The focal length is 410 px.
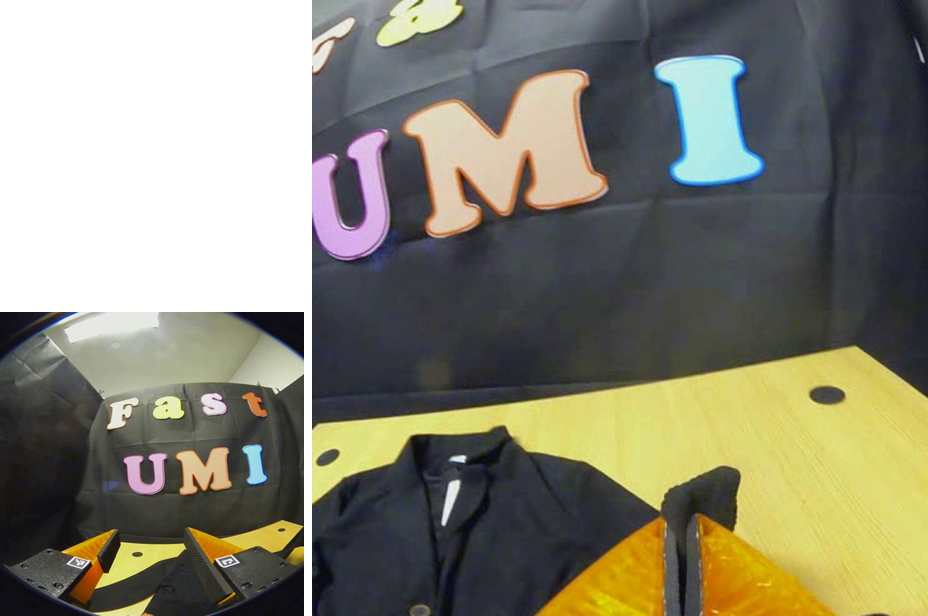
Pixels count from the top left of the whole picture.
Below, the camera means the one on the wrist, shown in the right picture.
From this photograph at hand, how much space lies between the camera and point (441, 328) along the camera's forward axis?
2.722ft

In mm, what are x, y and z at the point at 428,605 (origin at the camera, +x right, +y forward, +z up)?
(-197, 258, -296)

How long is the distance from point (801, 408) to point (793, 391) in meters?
0.051

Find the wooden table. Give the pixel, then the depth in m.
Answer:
(883, 517), 0.275 m

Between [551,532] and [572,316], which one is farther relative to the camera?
[572,316]

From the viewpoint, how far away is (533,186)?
742 millimetres

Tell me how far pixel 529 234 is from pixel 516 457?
0.465 m

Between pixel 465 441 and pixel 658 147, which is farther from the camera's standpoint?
pixel 658 147

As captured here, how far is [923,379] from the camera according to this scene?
2.421 feet

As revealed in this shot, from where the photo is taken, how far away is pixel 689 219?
2.381 feet

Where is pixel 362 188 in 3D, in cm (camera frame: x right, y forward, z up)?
(-57.2, 75.8, 32.6)

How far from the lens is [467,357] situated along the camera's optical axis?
0.843 meters

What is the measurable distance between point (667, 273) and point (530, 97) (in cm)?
47.3

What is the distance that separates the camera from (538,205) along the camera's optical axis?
0.752 metres

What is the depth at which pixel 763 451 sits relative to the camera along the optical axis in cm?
43.2

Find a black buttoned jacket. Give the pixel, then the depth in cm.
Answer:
[416,567], 31.0 cm

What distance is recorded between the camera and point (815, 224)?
0.682 meters

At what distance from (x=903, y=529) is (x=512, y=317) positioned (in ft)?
2.474

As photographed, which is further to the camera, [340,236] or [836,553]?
[340,236]
